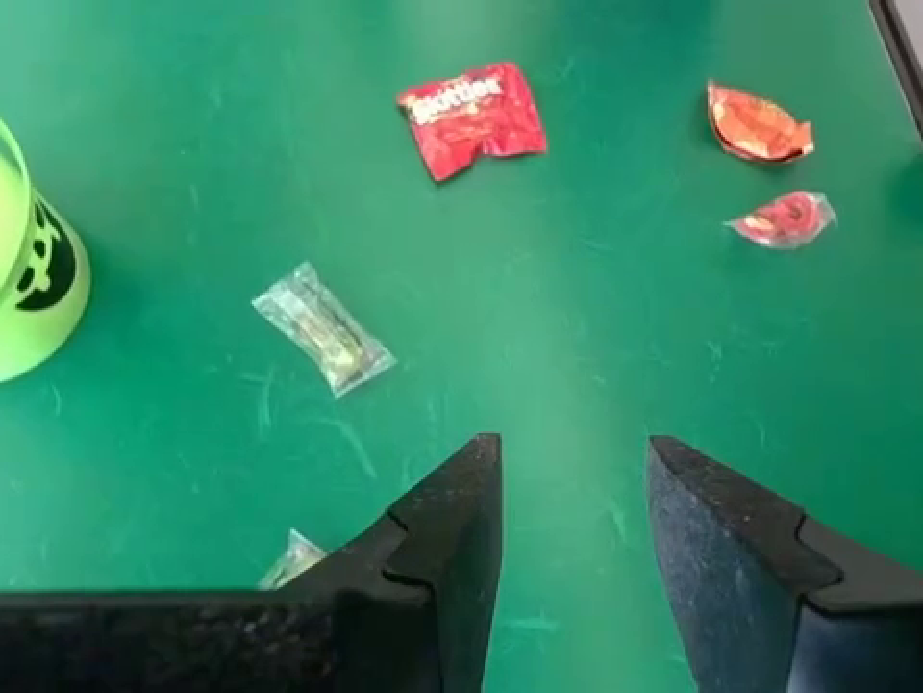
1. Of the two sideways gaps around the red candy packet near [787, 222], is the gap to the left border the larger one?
yes
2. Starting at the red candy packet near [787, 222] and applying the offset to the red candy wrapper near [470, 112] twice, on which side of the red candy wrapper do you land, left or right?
left
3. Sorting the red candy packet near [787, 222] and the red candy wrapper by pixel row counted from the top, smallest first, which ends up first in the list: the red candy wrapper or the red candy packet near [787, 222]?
the red candy wrapper
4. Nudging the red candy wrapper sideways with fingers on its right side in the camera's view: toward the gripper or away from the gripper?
away from the gripper
